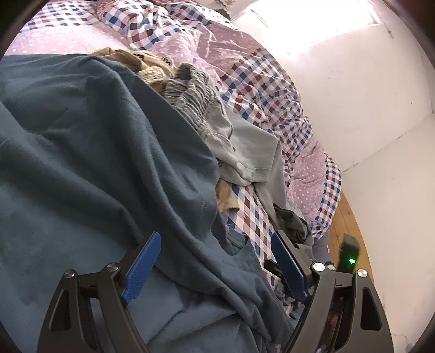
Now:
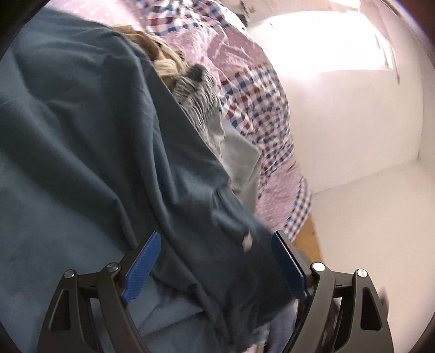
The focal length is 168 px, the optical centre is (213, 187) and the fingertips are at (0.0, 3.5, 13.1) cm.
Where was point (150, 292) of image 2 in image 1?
[170, 297]
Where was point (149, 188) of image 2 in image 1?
[153, 192]
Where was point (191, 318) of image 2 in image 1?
[223, 322]
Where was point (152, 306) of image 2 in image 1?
[173, 312]
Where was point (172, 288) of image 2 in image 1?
[197, 292]
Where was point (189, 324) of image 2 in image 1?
[221, 327]
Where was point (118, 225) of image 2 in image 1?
[129, 233]
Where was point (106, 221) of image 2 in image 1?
[115, 231]
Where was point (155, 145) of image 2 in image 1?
[152, 148]
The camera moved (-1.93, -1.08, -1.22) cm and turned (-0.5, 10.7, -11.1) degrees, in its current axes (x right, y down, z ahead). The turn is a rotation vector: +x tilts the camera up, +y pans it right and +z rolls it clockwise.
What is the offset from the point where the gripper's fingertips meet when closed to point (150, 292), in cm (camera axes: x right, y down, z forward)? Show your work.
Match in image 1: (170, 297)
Lens distortion: large, but it has little effect on this depth
Corrected for the turn = (170, 297) rotated by (0.5, -10.7, 11.1) degrees = (112, 290)
Shift in x = 112 - 150 = -38 px
Pixels from centre = 112 - 213 = -101 px
Depth = (focal length · move right - pixels from centre · move ahead) / shift = (168 · (-1.93) - (-101) · (-1.22)) / (-38) = (-324.24 - 123.22) / (-38) = -447.46 / (-38) = 11.8 cm
Right of the camera ≈ -5.5 cm
Down from the camera ≈ 9.1 cm
From the fingertips = (right, down, depth) - fingertips = (-5.5, 9.1, 11.8) - (0.0, 3.5, 13.1) = (-5.5, 5.6, -1.3) cm
Is that point where the fingertips would close? no
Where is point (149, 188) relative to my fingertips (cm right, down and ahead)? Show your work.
Match in image 1: (153, 192)
Lens distortion: small
Corrected for the turn = (153, 192) rotated by (0.5, -10.7, 11.1) degrees = (115, 175)
Shift in x = 115 - 149 = -34 px
Pixels from centre = 115 - 213 = -98 px
Depth = (focal length · move right - pixels from centre · move ahead) / shift = (168 · (-1.93) - (-98) · (-1.22)) / (-34) = (-324.24 - 119.56) / (-34) = -443.8 / (-34) = 13.1 cm
Right of the camera ≈ -5.3 cm
Down from the camera ≈ 0.0 cm
From the fingertips = (right, down, depth) - fingertips = (-5.3, 0.0, 13.1) - (0.0, 3.5, 13.1) = (-5.3, -3.5, 0.0) cm
Is that point where the fingertips would close? no
